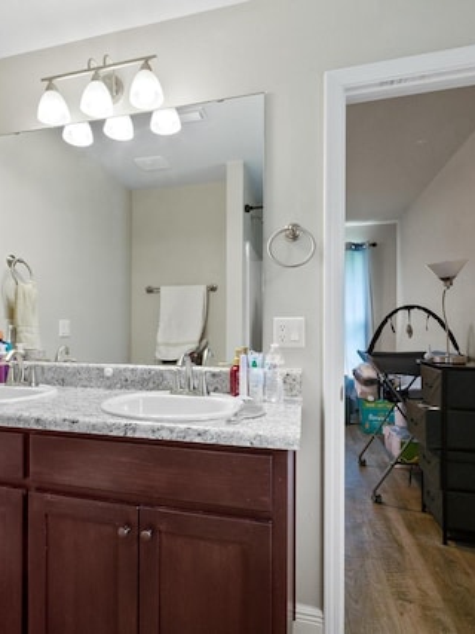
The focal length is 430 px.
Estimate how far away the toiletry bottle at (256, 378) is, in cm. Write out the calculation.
Endpoints: (256, 352), (257, 400)
True span ≈ 16.5 cm
Span in pixels = √((257 - 256)² + (400 - 352)²) = 48 px
Depth = focal length × true span / span in pixels = 430 × 16.5 / 48 = 147.8 cm
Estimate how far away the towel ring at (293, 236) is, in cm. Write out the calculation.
Endpoints: (308, 229), (275, 263)
True span ≈ 17.0 cm
Span in pixels = √((308 - 275)² + (263 - 229)²) = 47 px
Depth = focal length × true span / span in pixels = 430 × 17.0 / 47 = 155.5 cm
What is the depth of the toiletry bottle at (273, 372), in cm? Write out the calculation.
Endpoints: (275, 342), (274, 402)
True span ≈ 20.6 cm
Span in pixels = √((275 - 274)² + (402 - 342)²) = 60 px
Depth = focal length × true span / span in pixels = 430 × 20.6 / 60 = 147.6 cm
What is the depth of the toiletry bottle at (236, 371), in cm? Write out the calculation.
Endpoints: (237, 348), (233, 395)
True span ≈ 17.1 cm
Span in pixels = √((237 - 233)² + (395 - 348)²) = 47 px
Depth = focal length × true span / span in pixels = 430 × 17.1 / 47 = 156.4 cm
